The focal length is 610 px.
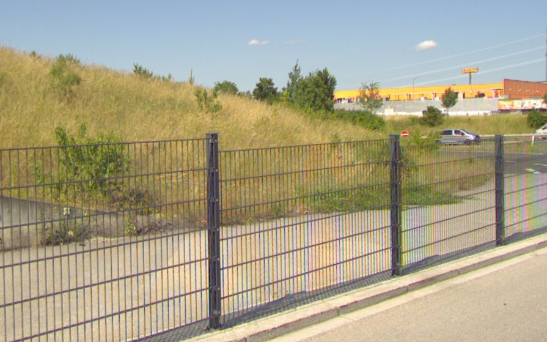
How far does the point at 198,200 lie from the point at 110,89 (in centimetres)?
1066

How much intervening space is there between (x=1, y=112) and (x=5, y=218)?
8.22 m

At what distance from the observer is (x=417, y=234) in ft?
31.4

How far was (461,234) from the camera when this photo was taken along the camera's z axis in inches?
377

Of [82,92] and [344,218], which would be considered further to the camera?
[82,92]

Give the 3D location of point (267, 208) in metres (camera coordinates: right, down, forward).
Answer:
(-0.15, 0.66, 11.57)

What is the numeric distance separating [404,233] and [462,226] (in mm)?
1347

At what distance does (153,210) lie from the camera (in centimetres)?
1185

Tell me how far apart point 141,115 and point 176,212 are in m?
9.69

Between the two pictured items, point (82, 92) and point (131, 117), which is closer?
point (131, 117)

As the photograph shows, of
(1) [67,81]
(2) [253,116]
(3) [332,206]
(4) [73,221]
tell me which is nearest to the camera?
(4) [73,221]

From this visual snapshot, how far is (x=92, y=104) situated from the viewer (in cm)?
1987

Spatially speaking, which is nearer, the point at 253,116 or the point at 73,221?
the point at 73,221

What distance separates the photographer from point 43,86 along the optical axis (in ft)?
64.7

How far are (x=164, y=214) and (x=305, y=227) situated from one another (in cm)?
246

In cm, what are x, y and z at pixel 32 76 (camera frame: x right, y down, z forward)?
(-848, -317, 2018)

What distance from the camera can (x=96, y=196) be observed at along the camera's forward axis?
11485mm

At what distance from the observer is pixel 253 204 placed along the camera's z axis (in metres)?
11.3

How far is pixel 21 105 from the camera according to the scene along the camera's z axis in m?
16.6

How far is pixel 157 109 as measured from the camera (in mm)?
20880

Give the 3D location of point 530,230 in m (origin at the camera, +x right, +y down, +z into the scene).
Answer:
(3.41, 0.75, 9.21)

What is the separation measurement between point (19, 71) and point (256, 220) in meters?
11.1

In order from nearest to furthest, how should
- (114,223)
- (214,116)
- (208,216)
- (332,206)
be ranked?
(114,223) → (208,216) → (332,206) → (214,116)
